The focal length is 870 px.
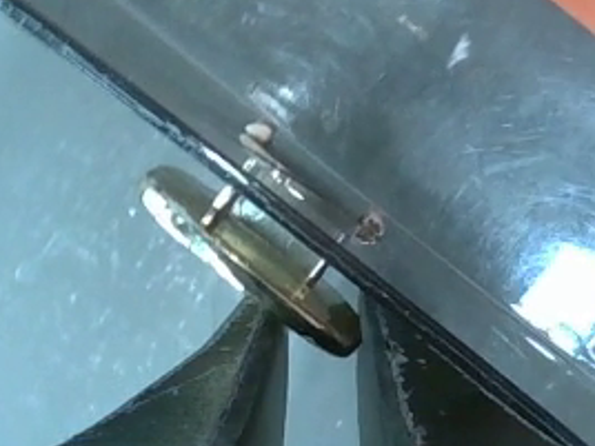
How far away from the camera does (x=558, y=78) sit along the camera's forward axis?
160 mm

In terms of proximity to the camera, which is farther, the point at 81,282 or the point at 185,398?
the point at 81,282

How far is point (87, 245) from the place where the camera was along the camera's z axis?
0.569 feet

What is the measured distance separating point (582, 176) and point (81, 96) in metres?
0.10

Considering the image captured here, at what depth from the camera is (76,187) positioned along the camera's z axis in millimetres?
172

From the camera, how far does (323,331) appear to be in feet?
0.43

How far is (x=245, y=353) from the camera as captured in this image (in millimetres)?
106

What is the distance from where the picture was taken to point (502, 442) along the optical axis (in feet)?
0.26

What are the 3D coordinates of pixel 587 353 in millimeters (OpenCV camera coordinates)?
(56, 25, 166)

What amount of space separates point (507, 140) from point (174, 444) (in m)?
0.10

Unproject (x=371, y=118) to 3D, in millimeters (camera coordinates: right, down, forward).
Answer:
(14, -20, 164)

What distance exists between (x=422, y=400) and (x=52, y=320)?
105 millimetres

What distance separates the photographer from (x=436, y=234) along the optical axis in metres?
0.17

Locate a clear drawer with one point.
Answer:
[365,16]

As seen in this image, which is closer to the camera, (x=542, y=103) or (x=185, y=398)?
(x=185, y=398)

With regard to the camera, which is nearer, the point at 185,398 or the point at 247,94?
the point at 185,398

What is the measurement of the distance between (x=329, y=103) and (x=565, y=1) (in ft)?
0.16

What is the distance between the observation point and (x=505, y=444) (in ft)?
0.26
